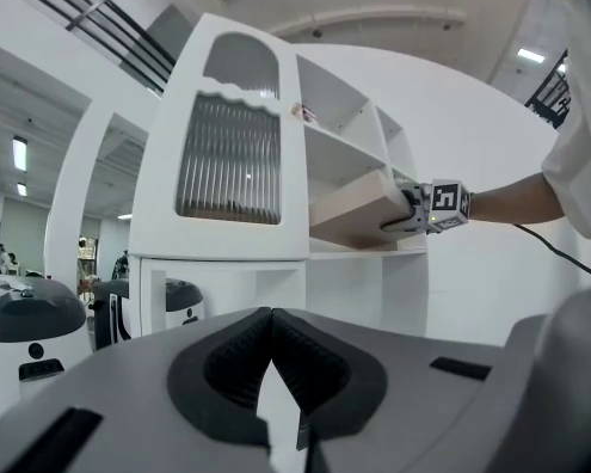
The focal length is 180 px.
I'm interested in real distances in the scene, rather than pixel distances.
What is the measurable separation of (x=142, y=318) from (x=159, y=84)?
8.692ft

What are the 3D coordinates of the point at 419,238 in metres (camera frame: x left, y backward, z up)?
(-0.551, -0.742, -0.016)

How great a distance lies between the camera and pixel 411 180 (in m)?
0.702

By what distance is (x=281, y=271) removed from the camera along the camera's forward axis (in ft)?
1.312

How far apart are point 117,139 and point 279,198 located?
213.6 centimetres

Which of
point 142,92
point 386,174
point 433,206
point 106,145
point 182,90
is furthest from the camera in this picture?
point 106,145

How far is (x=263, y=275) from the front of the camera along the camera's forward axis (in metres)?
0.486

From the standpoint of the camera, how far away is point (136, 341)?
0.056 metres

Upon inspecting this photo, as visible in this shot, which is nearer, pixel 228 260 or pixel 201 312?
pixel 228 260

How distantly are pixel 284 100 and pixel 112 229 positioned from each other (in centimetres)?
480.6

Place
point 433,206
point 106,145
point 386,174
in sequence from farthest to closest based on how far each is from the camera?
point 106,145 > point 386,174 > point 433,206

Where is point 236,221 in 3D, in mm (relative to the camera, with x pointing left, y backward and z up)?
(93, -277, 23)

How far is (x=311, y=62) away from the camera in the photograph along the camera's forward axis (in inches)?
17.85

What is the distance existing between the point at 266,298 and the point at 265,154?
1.146 ft

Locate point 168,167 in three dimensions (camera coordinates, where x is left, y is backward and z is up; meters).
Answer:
(0.186, -0.215, 0.101)

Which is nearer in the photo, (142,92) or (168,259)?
(168,259)

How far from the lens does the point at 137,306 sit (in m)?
0.194

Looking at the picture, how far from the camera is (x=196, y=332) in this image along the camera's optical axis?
74 mm

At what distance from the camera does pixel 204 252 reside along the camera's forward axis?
24.2 cm

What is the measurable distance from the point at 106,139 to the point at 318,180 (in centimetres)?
216.6

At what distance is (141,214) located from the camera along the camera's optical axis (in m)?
0.193

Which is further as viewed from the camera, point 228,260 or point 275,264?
point 275,264

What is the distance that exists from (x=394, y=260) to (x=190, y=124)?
97.4 centimetres
